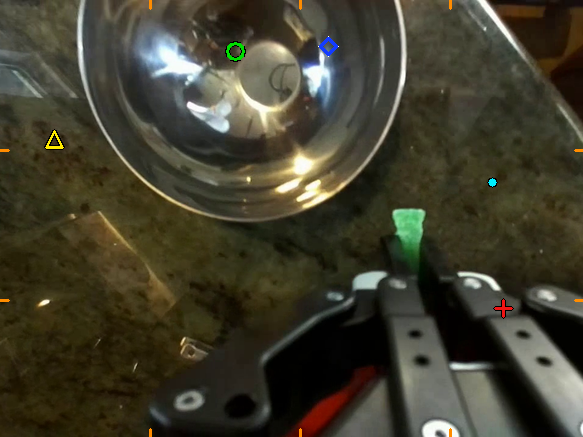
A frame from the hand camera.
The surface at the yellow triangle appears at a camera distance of twenty-five centimetres.
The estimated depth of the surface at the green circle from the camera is twenty-one centimetres.
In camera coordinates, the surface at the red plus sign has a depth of eleven centimetres.
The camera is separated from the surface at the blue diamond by twenty centimetres.
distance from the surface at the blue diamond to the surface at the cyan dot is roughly eleven centimetres
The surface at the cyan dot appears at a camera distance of twenty-two centimetres.
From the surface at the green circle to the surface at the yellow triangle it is eleven centimetres.
